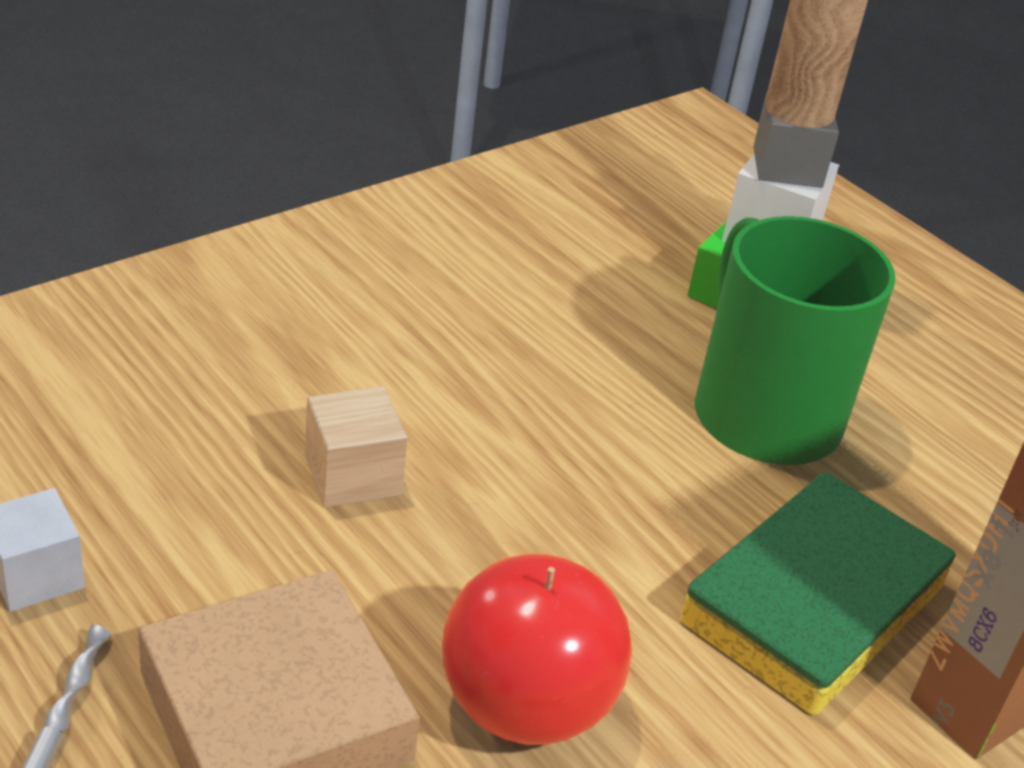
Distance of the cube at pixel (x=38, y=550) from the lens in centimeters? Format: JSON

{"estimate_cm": 61.1}

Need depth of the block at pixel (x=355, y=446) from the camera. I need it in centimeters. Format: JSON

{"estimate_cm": 67.4}

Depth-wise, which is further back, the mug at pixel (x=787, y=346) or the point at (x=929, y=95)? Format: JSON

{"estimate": "point at (x=929, y=95)"}

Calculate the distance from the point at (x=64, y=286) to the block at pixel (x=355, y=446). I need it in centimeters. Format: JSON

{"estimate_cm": 22.7}

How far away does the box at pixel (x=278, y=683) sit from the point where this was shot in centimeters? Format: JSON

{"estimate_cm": 57.6}

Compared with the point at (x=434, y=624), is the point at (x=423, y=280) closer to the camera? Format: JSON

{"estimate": false}

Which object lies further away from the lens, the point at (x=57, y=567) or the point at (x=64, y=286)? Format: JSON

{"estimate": "point at (x=64, y=286)"}

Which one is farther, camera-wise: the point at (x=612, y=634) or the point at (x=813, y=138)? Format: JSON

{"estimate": "point at (x=813, y=138)"}

